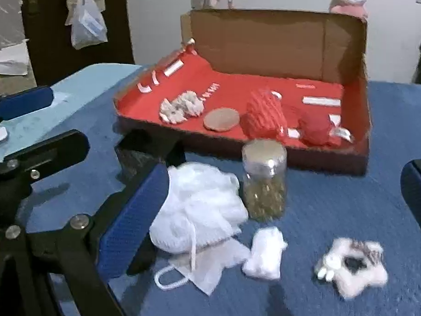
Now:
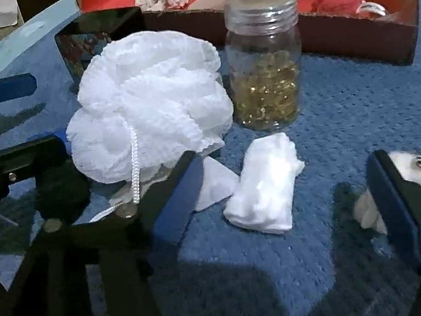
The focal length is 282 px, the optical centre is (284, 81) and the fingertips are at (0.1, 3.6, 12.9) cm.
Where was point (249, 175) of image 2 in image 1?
[256, 250]
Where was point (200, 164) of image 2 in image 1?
[228, 243]
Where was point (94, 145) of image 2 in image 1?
[166, 232]
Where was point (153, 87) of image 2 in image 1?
[205, 204]
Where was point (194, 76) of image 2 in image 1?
[227, 197]
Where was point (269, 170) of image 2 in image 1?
[267, 248]
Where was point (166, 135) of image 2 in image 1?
[211, 229]
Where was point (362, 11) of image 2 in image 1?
[333, 135]
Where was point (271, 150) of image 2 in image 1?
[268, 237]
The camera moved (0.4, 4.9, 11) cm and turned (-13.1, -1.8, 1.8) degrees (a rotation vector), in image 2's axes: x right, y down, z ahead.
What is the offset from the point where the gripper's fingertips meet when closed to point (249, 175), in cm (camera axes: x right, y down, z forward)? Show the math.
Match in image 1: (256, 250)
Lens distortion: too large to triangulate
Depth by eye ≈ 12.8 cm
Right of the camera = (x − centre x) × depth / focal length = (249 − 284) × 12.8 / 282 = -1.6 cm
Down from the camera = (y − centre y) × depth / focal length = (175 − 81) × 12.8 / 282 = 4.3 cm
From the fingertips = (right, down, depth) − fingertips = (-1.6, 4.3, 12.8) − (0.1, 3.6, 12.9) = (-1.7, 0.7, -0.1) cm
Between the fingers? yes
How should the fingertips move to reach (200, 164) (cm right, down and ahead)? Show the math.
Match in image 1: (228, 243)
Lens distortion: too large to triangulate
Depth by eye ≈ 11.2 cm
Right of the camera ≈ -3.5 cm
Down from the camera ≈ 3.5 cm
From the fingertips = (right, down, depth) − fingertips = (-3.5, 3.5, 11.2) − (0.1, 3.6, 12.9) = (-3.6, -0.1, -1.7) cm
Between the fingers? maybe
